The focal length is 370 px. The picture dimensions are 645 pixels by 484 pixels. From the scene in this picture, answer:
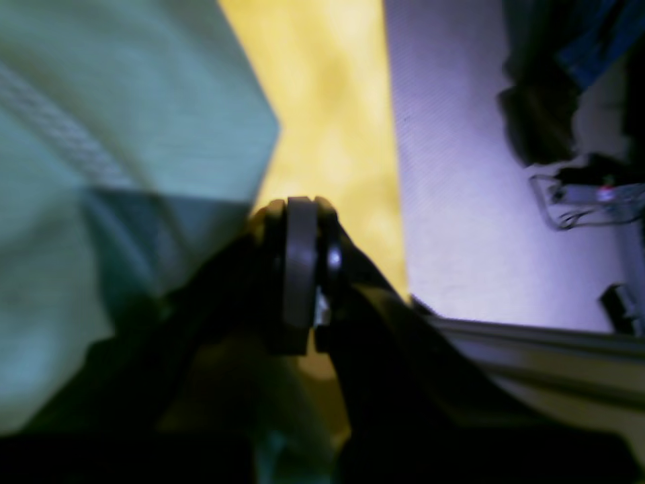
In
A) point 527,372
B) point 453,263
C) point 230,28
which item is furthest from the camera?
point 453,263

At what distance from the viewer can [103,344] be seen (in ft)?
0.29

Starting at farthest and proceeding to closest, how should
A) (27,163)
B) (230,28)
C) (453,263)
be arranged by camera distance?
1. (453,263)
2. (230,28)
3. (27,163)

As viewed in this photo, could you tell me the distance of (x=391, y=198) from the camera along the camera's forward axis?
0.476 ft

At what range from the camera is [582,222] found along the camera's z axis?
141.2 cm

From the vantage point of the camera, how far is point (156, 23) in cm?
10.6

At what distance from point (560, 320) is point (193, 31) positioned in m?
1.52

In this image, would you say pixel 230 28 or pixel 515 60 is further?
pixel 515 60

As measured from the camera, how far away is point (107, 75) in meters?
0.10

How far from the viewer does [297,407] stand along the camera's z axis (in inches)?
4.34

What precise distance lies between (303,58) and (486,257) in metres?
1.20

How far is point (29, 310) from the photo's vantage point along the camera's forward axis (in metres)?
0.08

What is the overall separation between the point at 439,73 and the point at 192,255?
1.28 m

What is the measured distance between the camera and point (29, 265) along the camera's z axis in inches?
3.28

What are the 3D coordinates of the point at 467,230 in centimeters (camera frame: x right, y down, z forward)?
(44.9, -3.6, 118.1)

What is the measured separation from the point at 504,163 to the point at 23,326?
4.602ft

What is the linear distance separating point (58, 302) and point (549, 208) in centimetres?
152.8

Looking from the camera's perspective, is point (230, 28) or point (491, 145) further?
point (491, 145)

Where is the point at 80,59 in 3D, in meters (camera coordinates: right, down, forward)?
(-0.066, -0.050, 0.095)

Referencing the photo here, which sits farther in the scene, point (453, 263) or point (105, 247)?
point (453, 263)

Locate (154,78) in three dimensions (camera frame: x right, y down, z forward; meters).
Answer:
(-0.049, -0.048, 0.104)

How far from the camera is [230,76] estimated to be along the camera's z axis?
0.12 meters

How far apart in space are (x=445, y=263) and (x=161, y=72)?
3.657 ft
